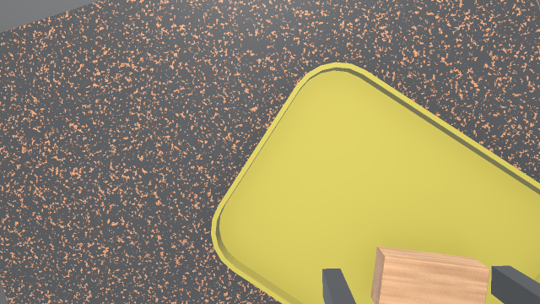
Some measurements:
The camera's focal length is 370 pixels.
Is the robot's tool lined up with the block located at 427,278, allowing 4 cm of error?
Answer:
Yep
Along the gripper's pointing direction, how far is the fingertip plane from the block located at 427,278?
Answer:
Around 1.7 in
